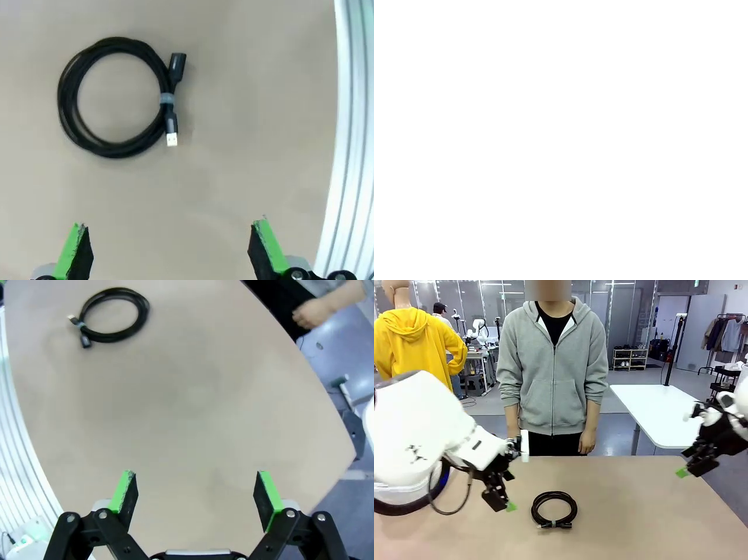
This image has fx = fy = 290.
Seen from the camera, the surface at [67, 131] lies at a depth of 331 millimetres.
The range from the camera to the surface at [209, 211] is 310 millimetres.
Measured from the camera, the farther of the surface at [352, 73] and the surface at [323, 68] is the surface at [352, 73].
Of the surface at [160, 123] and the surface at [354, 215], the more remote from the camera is the surface at [354, 215].
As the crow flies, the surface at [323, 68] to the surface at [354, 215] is 268 millimetres.
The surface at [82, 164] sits 338 millimetres from the camera.
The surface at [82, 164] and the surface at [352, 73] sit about 452 millimetres from each other.
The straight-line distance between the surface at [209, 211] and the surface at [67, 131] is 195 millimetres.
